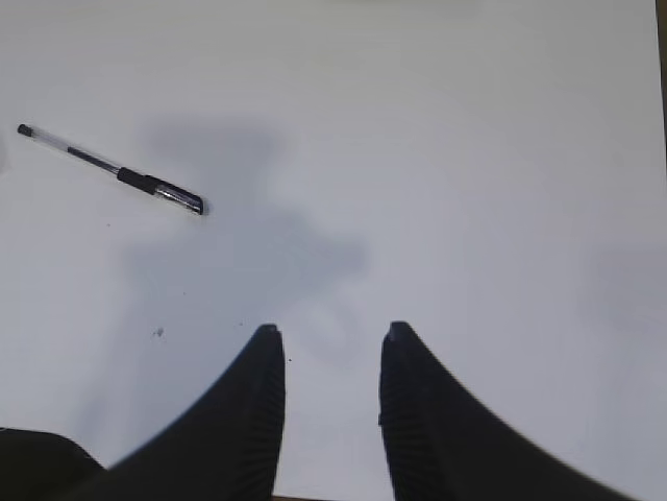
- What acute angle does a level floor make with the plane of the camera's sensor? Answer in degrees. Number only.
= 13
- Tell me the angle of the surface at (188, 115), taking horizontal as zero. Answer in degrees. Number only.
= 0
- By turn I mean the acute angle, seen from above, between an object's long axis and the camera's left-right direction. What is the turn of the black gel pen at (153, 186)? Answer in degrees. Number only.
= 23
